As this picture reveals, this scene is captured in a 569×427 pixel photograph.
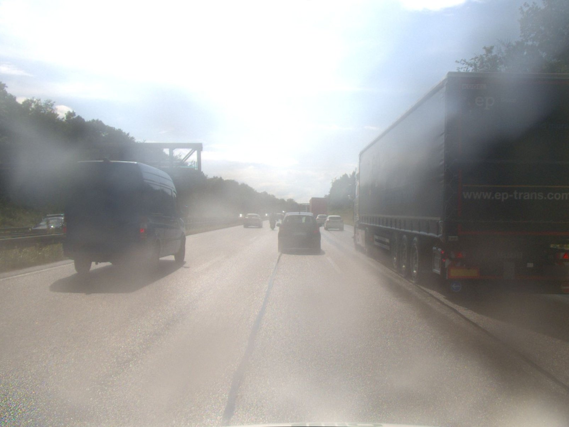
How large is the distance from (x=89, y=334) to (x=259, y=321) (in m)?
2.31

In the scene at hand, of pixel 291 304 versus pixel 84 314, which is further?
pixel 291 304

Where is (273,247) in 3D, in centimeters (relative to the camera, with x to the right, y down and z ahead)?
(-52, 152, 2682)

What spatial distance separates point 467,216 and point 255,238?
27.1 meters

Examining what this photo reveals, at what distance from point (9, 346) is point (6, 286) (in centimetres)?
596

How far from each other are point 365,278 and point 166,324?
7079 millimetres

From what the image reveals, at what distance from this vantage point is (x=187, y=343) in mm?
6888

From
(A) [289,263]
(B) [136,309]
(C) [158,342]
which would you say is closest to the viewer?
(C) [158,342]

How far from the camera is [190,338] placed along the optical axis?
726cm

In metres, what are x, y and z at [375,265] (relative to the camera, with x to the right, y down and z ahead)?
(2.88, 1.57, 18.19)

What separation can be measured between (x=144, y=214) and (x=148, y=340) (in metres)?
6.53

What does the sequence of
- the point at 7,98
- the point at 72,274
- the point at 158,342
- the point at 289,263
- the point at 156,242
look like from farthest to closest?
the point at 7,98
the point at 289,263
the point at 156,242
the point at 72,274
the point at 158,342

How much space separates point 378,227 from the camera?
1840 centimetres

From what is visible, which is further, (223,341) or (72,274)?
(72,274)

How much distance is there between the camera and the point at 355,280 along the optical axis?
13645 mm

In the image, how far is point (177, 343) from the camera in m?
6.94

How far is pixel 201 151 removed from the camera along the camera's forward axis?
56.4 meters

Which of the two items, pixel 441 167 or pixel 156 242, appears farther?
pixel 156 242

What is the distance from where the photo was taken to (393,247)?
54.7ft

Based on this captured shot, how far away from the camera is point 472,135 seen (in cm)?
966

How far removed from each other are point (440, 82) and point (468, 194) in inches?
89.5

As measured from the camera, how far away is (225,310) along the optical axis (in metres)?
9.53

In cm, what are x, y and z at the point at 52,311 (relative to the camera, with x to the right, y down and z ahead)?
(-367, 147, 925)
